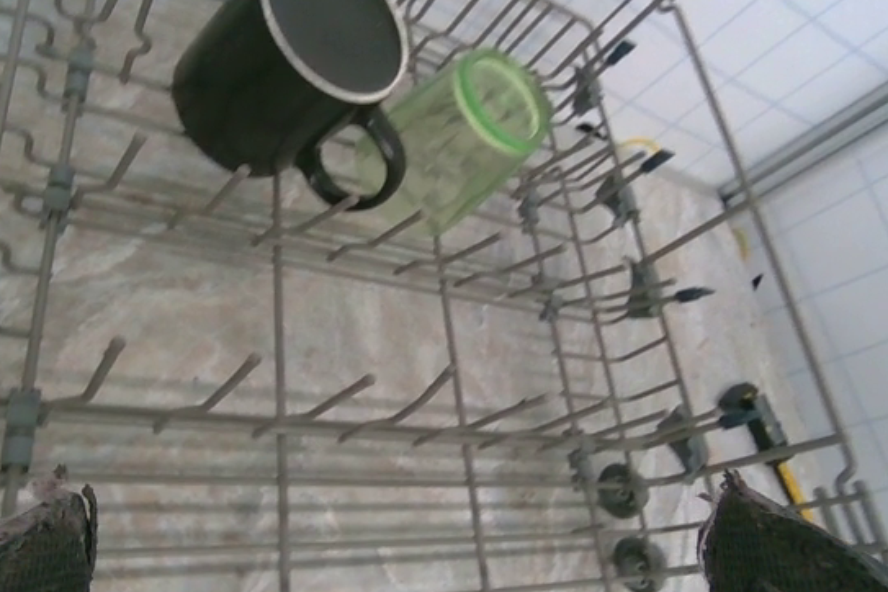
Should the arm shift up or down, in the image from its camera, to be aimed at the black handled mug near (298, 61)?
Should be up.
Is the gripper lined up with the green cup near (471, 123) to within 2 inches?
yes
Is the black handled mug near (298, 61) further left than the gripper is?
yes
How much more must the gripper move forward for its fingers to be level with the black handled mug near (298, 61)?
8.5 inches in the pointing direction.
